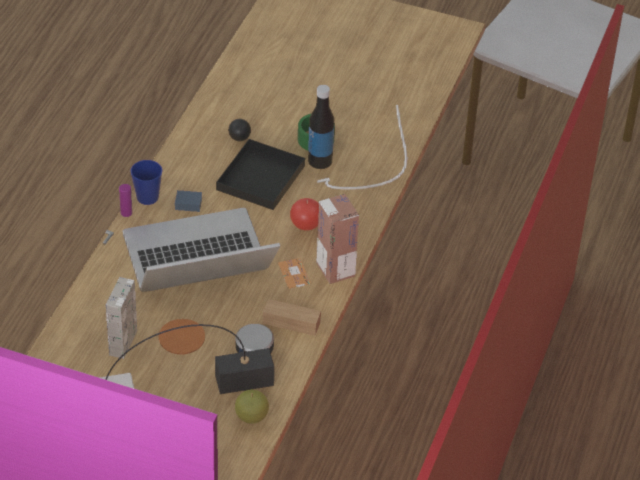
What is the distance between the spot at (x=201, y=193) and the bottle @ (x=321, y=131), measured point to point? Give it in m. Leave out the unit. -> 0.32
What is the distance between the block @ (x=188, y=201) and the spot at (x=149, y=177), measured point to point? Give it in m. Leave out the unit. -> 0.12
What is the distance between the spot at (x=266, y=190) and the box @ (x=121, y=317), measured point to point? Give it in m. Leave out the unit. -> 0.64
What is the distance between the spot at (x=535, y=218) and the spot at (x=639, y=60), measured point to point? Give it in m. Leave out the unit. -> 1.66
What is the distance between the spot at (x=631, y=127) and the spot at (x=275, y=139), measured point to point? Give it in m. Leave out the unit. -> 1.69
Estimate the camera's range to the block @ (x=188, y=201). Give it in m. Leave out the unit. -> 4.42
